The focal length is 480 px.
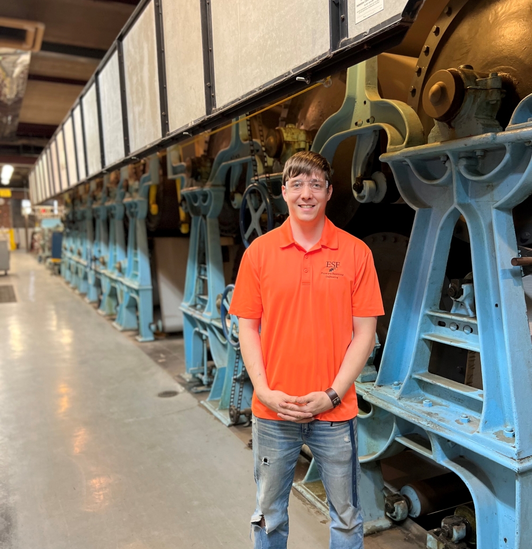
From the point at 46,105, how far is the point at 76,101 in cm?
537

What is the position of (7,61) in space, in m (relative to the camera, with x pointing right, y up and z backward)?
(-3.40, 2.80, -6.29)

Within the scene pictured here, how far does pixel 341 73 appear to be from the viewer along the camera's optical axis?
9.23 ft

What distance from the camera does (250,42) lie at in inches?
87.4

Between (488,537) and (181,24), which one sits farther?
(181,24)

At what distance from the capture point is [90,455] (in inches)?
127

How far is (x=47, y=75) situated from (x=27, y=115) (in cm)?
364

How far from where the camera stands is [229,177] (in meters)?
4.21

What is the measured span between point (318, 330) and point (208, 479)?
1.76 metres

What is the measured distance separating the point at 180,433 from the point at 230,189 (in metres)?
2.01

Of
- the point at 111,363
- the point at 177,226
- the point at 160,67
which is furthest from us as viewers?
the point at 177,226

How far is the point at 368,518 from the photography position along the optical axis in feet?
7.71

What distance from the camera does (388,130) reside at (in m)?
2.05

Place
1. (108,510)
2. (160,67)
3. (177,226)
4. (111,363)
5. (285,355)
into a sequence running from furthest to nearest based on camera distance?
(177,226) > (111,363) > (160,67) > (108,510) > (285,355)

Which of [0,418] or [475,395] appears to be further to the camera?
[0,418]

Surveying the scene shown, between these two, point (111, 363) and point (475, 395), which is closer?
point (475, 395)

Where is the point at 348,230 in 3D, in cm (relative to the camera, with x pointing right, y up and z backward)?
(50, 27, -293)

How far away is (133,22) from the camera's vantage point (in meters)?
3.91

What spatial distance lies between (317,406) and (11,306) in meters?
8.77

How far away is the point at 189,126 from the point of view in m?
2.97

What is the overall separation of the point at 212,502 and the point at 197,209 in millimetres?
2509

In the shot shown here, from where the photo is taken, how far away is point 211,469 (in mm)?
3010

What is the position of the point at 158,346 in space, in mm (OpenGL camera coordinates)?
(-1352, -908, -6000)
